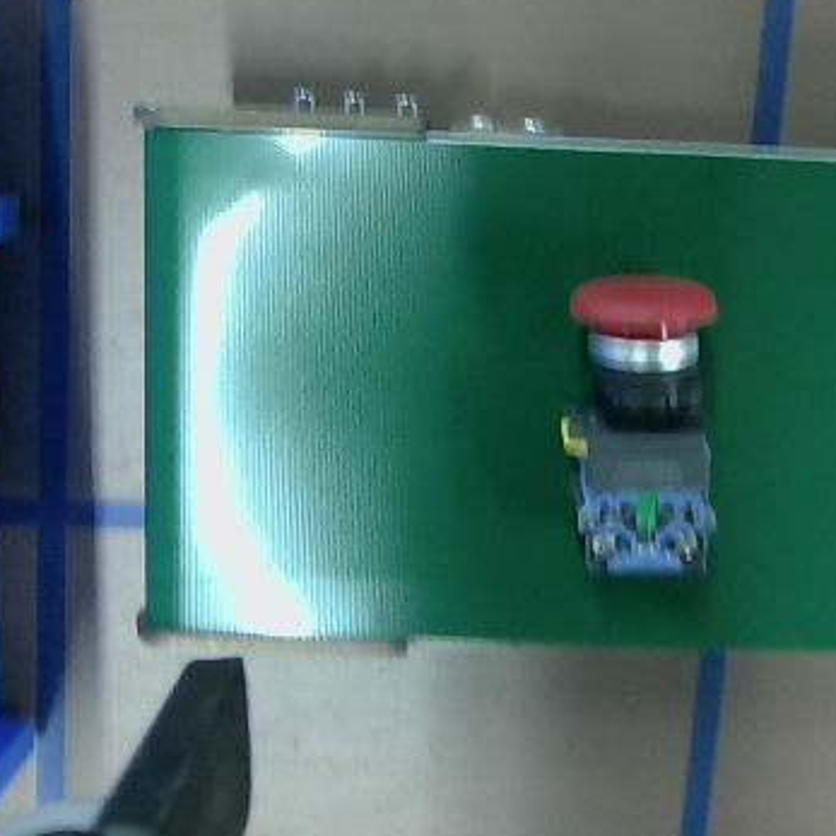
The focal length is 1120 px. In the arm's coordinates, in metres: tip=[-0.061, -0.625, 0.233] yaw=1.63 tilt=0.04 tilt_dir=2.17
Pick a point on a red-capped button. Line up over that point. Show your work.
Red-capped button: pixel (620, 304)
Spot straight below the gripper: (541, 425)
Gap right in the picture ≈ 0.021 m
Gap up in the picture ≈ 0.037 m
Picture right, in the arm's axes = (cos(yaw), sin(yaw)) = (cos(1.63), sin(1.63)) = (-0.059, 0.998)
Picture up, in the arm's axes = (-sin(yaw), cos(yaw)) = (-0.998, -0.059)
Move = gap right × picture right + gap up × picture up = 0.021 × (-0.059, 0.998) + 0.037 × (-0.998, -0.059) = (-0.038, 0.019) m
New position = tip + move = (-0.061, -0.625) + (-0.038, 0.019) = (-0.099, -0.606) m
Length of the move = √((-0.038)² + 0.019²) = 0.042 m
Lined up before the move (within 0.02 m)? 0.042 ≥ 0.02, so no
